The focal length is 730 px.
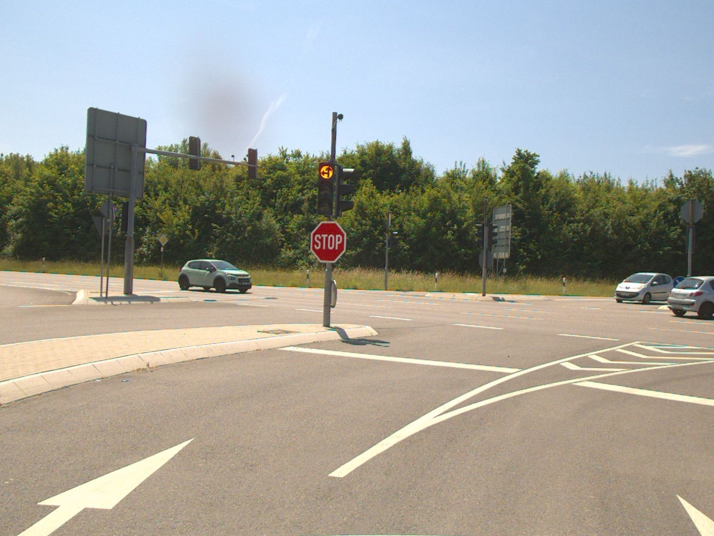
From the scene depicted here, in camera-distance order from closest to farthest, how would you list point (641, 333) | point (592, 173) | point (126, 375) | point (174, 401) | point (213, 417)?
1. point (213, 417)
2. point (174, 401)
3. point (126, 375)
4. point (641, 333)
5. point (592, 173)

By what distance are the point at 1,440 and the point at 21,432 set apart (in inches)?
9.3

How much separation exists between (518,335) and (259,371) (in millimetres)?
9258

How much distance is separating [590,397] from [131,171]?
22.9 metres

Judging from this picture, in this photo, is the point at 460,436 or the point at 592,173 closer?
the point at 460,436

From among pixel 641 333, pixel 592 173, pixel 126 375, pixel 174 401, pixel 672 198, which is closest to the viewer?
pixel 174 401

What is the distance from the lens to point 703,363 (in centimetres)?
1349

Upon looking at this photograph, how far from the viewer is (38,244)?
63.1m

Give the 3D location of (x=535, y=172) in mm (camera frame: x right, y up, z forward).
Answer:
(16068, 8179, 65954)

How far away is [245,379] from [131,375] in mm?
1522

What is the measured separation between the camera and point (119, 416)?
285 inches

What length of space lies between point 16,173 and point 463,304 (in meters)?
60.5

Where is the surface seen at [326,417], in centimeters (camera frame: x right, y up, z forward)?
(-31, -144, 740)

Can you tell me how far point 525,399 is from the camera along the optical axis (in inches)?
347

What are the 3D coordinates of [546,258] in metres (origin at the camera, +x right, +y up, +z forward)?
(15.79, 0.76, 61.09)

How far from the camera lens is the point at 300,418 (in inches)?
289

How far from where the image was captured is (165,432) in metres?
6.70

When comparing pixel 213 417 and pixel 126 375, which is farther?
pixel 126 375

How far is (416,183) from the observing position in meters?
68.0

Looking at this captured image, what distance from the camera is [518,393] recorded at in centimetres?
922

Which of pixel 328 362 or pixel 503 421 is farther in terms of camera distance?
pixel 328 362

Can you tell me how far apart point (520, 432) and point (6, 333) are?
445 inches

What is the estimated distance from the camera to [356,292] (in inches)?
1473
